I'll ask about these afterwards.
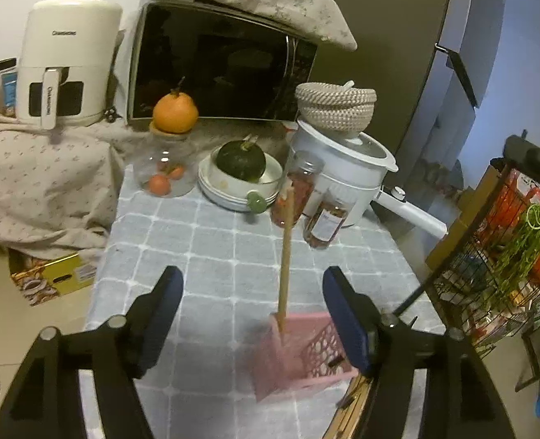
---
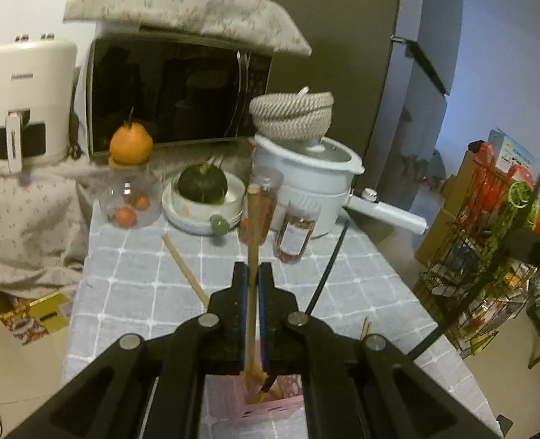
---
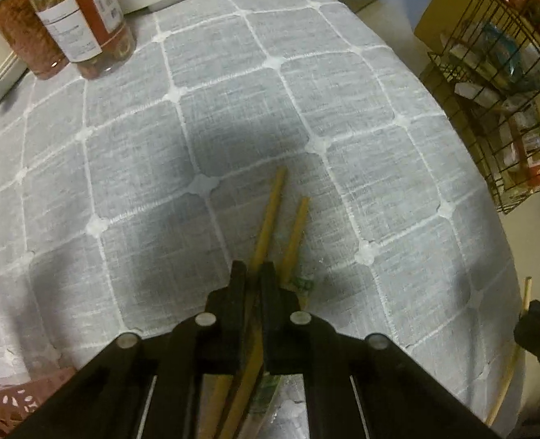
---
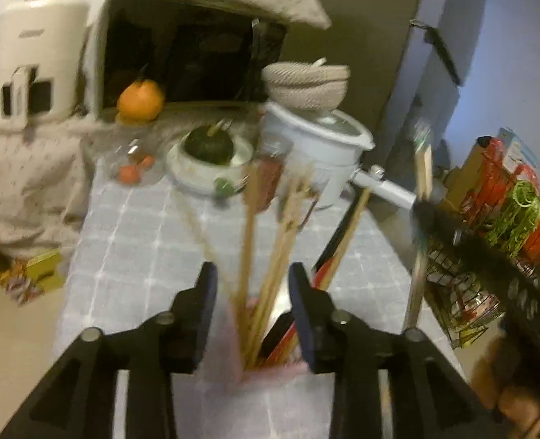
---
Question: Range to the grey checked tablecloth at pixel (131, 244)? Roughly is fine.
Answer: About 34 centimetres from the camera.

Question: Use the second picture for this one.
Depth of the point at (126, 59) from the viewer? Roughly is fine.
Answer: Estimated at 35 centimetres.

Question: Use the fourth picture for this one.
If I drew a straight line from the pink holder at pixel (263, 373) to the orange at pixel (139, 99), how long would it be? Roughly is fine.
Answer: I get 41 centimetres.

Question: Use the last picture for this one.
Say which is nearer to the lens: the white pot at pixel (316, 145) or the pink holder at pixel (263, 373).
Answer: The pink holder, I think.

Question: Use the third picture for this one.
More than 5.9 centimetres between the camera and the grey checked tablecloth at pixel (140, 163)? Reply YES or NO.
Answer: YES.

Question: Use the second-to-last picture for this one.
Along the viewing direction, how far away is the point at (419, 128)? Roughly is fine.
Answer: The depth is 15 centimetres.

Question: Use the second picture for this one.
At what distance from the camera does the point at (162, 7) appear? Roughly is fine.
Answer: Around 31 centimetres.

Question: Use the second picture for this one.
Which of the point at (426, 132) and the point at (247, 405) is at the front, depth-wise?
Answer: That's the point at (247, 405).

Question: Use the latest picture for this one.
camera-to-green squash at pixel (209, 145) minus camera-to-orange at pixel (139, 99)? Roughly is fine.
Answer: Roughly 10 centimetres farther from the camera.

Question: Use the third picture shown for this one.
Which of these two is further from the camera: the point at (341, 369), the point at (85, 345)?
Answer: The point at (85, 345) is the farther one.

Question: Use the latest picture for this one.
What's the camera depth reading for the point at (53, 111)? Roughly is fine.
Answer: 34 centimetres or so.

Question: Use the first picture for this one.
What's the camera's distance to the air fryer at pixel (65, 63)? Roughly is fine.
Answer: Roughly 29 centimetres.

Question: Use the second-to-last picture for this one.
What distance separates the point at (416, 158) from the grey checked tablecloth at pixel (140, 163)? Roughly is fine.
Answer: 18 centimetres or so.

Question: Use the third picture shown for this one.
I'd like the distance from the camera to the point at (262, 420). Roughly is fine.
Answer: Depth: 11 centimetres.

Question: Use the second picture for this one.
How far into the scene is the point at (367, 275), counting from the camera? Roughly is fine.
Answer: 48 centimetres, roughly.

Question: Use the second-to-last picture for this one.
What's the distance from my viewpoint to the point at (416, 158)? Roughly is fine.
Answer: Roughly 14 centimetres.

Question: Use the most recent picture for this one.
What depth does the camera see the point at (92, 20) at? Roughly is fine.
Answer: Approximately 35 centimetres.

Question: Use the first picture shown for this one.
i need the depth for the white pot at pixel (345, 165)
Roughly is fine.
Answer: Roughly 44 centimetres from the viewpoint.

